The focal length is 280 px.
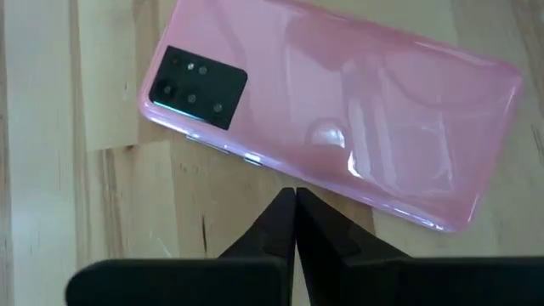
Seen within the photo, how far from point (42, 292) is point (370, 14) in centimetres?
20.9

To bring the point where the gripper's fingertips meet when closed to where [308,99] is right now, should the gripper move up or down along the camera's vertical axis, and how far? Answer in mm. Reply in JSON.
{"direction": "up", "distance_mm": 41}

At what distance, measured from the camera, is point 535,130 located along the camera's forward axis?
0.11 metres

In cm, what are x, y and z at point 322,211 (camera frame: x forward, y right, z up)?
(8.2, 1.6, -1.7)

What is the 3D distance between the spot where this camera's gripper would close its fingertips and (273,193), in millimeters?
18

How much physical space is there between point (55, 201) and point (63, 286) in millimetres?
42

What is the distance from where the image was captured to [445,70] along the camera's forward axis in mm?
114

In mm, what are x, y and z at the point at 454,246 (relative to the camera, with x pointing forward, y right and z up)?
(115, 78, -39)

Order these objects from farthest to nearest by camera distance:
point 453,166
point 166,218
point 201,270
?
point 166,218
point 453,166
point 201,270

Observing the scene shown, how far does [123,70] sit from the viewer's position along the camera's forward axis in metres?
0.14

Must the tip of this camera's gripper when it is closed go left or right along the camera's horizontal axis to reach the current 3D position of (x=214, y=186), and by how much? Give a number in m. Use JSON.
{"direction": "left", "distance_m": 0.036}

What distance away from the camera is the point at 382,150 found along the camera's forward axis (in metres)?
0.11

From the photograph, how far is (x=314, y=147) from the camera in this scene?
0.380ft

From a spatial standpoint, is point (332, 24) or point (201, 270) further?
point (332, 24)

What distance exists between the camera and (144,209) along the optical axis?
0.438ft

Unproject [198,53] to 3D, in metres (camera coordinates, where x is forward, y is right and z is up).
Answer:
(0.125, -0.032, 0.045)

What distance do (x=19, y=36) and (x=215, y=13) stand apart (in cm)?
11.6

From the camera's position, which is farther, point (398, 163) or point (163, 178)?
point (163, 178)

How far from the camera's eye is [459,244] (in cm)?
11.5

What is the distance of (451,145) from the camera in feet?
0.36

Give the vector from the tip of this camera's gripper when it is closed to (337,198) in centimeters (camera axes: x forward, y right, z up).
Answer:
(1.4, 2.0, -0.2)

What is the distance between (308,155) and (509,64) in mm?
90

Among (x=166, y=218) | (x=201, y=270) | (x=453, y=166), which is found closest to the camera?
(x=201, y=270)

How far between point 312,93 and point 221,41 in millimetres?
48

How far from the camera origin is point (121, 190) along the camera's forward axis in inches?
5.36

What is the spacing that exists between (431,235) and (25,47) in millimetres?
225

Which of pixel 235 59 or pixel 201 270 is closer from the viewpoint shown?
pixel 201 270
